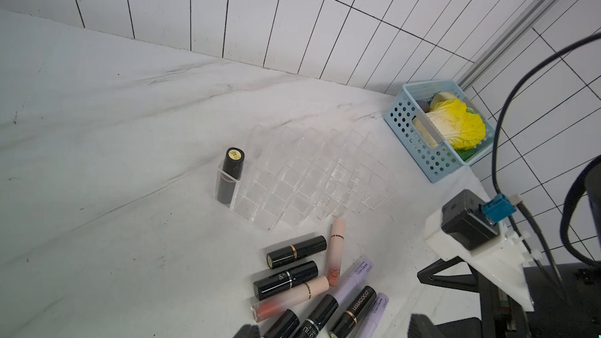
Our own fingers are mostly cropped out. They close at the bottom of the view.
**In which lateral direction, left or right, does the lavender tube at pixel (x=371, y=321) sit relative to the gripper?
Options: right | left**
right

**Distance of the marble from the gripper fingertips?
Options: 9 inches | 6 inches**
9 inches

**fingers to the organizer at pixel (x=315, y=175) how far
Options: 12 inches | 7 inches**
12 inches

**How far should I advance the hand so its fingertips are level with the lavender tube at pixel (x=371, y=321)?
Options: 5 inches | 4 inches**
5 inches

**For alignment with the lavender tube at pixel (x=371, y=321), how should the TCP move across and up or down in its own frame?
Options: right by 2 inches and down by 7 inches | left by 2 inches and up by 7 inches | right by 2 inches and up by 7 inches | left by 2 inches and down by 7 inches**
right by 2 inches and down by 7 inches

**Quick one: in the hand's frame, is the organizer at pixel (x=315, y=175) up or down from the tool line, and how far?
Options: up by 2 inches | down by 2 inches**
down by 2 inches

